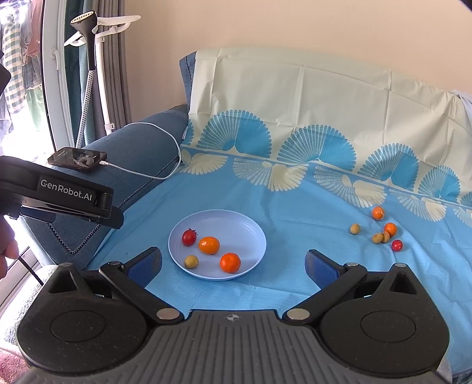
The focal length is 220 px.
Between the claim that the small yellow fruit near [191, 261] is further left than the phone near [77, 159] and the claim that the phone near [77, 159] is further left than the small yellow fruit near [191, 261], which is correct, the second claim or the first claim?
the second claim
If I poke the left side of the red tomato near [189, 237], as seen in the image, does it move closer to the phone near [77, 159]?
no
